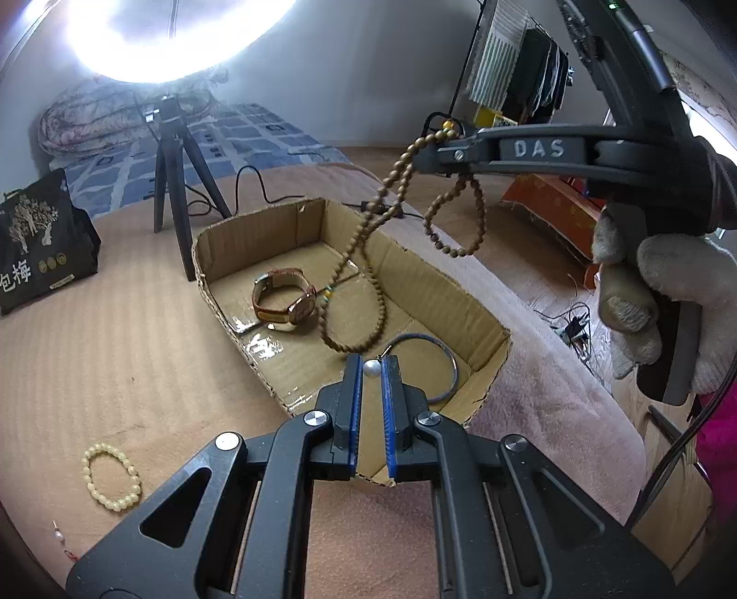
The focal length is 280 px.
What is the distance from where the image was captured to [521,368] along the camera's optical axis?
27.3 cm

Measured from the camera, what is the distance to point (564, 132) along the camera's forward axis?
0.064m

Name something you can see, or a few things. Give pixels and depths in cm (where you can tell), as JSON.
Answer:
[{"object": "dark ring bangle", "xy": [449, 363]}, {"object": "small white pearl bead", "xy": [371, 368], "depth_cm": 15.4}, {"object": "brown watch", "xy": [288, 302]}, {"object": "long wooden bead necklace", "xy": [354, 241]}, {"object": "tripod", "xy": [177, 184], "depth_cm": 23.3}, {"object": "black bag", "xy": [36, 249]}]

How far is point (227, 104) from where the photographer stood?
43.15 inches

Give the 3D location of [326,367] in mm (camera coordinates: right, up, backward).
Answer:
(-36, -64, -229)

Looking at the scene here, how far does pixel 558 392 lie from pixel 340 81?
1796 mm

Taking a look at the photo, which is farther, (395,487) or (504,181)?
(504,181)

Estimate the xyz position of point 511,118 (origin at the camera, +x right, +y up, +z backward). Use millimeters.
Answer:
(1178, 1436, -1820)

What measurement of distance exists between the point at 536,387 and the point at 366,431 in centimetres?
19.4

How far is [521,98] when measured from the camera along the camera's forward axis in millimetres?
1519

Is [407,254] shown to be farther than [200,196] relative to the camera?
No

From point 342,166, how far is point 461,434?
1.923 feet

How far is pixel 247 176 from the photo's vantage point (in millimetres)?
456

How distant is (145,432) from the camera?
0.148 meters

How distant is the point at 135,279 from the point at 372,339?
0.281 metres

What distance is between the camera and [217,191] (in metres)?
0.311

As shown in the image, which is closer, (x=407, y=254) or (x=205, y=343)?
(x=205, y=343)

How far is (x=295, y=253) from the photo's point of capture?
0.323m
